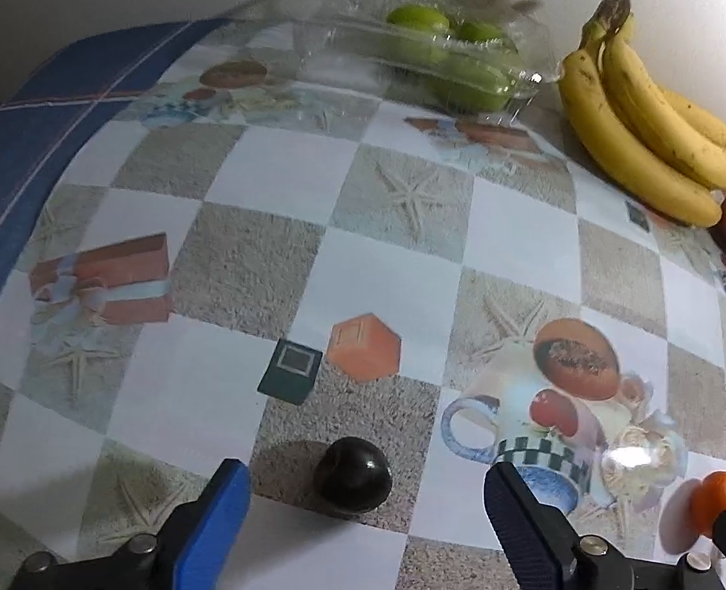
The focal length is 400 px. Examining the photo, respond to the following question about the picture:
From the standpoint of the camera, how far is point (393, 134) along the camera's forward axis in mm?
225

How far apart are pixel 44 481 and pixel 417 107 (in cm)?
30.3

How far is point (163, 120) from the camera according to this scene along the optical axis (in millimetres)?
221

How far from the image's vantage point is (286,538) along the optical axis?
12.4cm

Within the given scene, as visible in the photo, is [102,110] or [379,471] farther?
[102,110]

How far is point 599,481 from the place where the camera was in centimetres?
14.2

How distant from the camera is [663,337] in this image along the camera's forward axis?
18.0 centimetres

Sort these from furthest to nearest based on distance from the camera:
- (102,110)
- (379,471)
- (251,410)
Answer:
(102,110)
(251,410)
(379,471)

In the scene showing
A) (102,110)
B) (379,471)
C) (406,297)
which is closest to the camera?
(379,471)

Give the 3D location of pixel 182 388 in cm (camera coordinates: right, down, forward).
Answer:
(-7.5, 3.7, 14.8)

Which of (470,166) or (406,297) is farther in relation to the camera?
(470,166)

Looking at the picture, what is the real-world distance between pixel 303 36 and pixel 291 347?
0.707 feet

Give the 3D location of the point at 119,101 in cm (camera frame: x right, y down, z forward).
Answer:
(-18.9, -16.3, 24.5)

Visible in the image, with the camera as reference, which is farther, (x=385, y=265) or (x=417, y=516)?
(x=385, y=265)

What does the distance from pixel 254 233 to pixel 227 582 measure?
0.502ft

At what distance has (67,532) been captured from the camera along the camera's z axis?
11.1cm

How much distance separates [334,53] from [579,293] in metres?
0.221

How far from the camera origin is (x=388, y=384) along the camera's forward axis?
0.156m

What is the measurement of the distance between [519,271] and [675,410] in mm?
120

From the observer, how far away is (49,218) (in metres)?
0.182

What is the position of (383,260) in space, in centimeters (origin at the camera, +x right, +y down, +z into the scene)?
(0.9, -1.6, 18.2)

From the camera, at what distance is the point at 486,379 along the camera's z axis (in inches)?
6.31

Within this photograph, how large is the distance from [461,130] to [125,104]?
247 mm
